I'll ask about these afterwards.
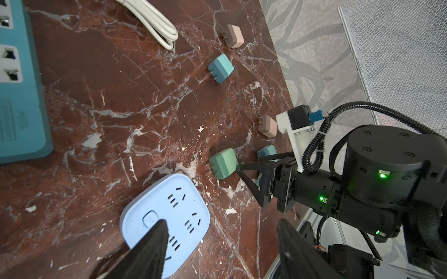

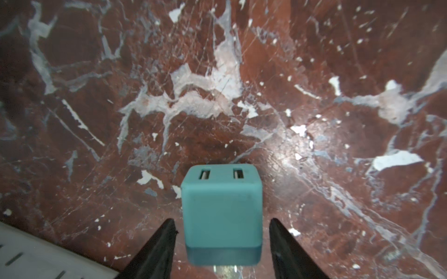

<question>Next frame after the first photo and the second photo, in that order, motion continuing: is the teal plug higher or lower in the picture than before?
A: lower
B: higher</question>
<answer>A</answer>
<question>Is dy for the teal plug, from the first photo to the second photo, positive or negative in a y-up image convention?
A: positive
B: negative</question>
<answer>B</answer>
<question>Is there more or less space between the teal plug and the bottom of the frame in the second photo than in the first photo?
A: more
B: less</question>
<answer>B</answer>
